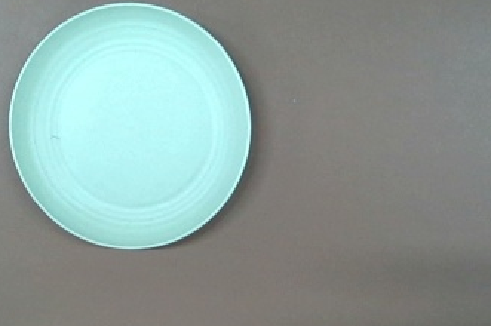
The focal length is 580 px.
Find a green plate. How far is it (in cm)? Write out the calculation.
Position in the image: (132, 128)
Edges: (130, 3), (130, 249)
Apparent size = 249 − 3 = 246 px
Actual size ≈ 22.8 cm
Distance from the camera = focal length × actual size / apparent size = 580 × 22.8 / 246 = 53.8 cm
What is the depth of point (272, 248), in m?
0.550
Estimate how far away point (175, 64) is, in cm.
53.3
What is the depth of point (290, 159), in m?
0.540
